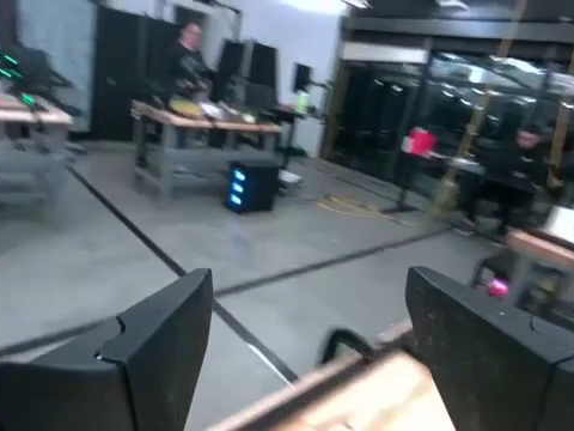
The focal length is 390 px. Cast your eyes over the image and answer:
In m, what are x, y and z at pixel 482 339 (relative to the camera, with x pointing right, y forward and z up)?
(0.038, 0.075, -0.024)

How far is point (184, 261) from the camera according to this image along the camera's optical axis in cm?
283.0

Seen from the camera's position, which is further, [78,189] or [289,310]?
[78,189]

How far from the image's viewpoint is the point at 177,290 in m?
0.087

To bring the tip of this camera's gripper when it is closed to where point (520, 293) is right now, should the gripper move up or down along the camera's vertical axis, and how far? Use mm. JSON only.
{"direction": "down", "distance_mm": 361}

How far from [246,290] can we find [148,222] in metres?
1.283

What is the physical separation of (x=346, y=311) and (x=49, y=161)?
230.6cm

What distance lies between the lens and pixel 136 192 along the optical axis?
13.047ft

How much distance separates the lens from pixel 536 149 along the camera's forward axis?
4049 millimetres

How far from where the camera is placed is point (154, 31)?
4638mm

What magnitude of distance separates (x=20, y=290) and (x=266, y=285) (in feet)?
4.856

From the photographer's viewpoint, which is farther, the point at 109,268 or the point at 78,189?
the point at 78,189

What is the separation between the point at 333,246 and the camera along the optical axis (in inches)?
143.57

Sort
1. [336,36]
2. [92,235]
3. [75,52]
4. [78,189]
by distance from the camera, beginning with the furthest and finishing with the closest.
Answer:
[336,36] → [75,52] → [78,189] → [92,235]

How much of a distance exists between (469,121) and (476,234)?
1409 mm

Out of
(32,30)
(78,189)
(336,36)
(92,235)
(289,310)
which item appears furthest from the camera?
(336,36)

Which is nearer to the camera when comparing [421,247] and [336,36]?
[421,247]

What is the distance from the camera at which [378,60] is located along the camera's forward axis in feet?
18.284

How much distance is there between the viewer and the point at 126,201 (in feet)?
12.080

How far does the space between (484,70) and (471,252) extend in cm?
224.0

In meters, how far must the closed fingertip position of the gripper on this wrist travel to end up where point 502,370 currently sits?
0.051

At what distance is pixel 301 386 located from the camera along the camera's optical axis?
61.8 centimetres

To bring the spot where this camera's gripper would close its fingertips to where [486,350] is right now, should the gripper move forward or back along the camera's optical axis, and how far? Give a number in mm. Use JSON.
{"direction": "back", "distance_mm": 36}

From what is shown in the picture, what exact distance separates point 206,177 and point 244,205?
833 millimetres

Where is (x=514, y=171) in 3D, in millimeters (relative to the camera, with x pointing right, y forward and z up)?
(2412, 4116, 462)

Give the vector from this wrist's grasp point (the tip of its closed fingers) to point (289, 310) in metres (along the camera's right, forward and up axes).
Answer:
(0.010, 2.375, -0.591)

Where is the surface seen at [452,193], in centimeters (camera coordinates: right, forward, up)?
(222.5, 523.0, 29.7)
